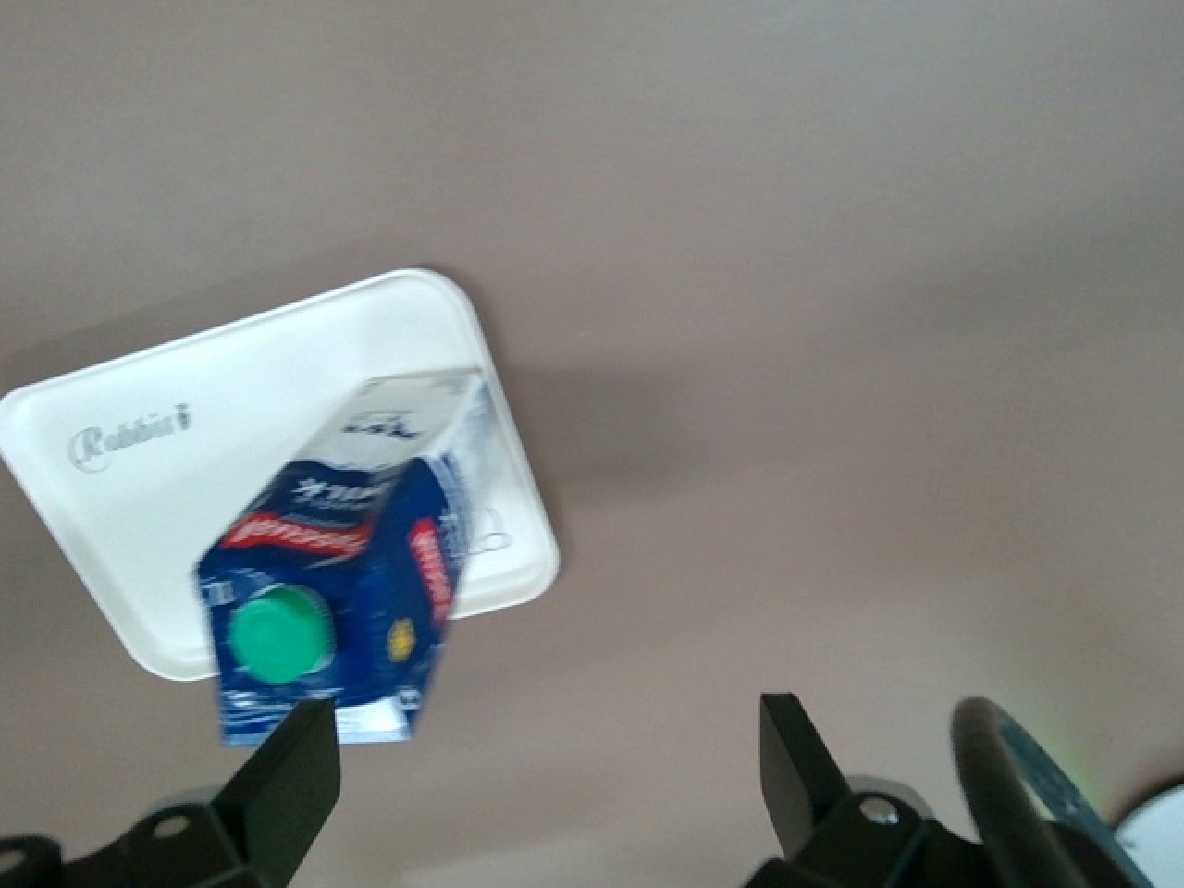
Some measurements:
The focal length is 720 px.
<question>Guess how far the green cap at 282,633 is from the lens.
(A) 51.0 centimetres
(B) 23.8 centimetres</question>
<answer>(B) 23.8 centimetres</answer>
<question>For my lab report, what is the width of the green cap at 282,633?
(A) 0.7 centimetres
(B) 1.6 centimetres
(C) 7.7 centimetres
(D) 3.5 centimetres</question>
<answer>(D) 3.5 centimetres</answer>
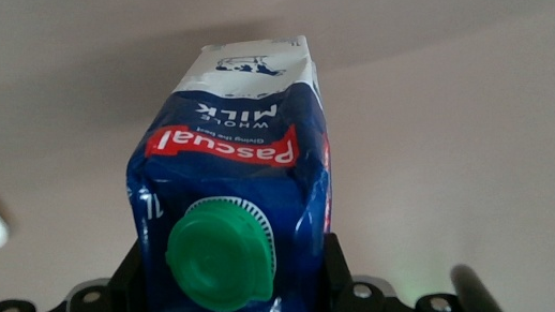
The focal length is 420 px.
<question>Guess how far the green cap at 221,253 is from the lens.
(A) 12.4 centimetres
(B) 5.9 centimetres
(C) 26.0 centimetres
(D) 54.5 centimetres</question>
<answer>(A) 12.4 centimetres</answer>
